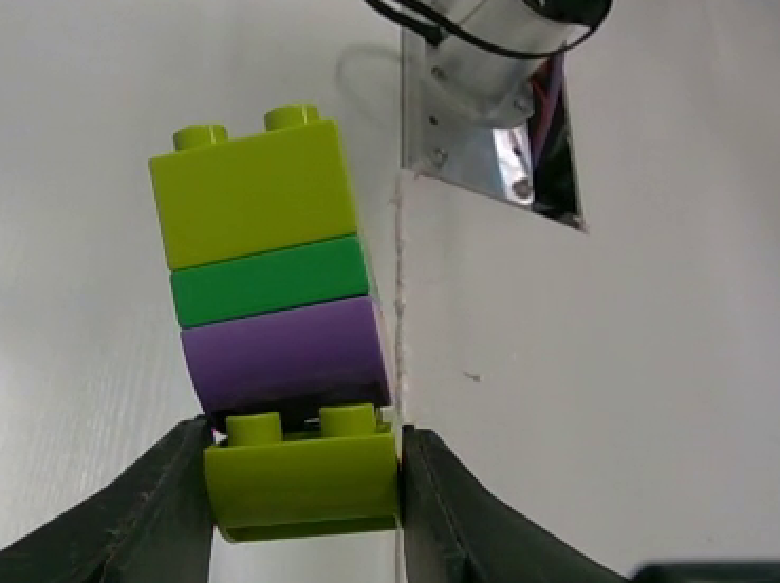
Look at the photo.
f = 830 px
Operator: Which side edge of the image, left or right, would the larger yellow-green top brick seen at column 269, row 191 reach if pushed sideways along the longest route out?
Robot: right
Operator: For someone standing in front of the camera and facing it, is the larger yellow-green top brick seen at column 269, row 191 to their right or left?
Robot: right
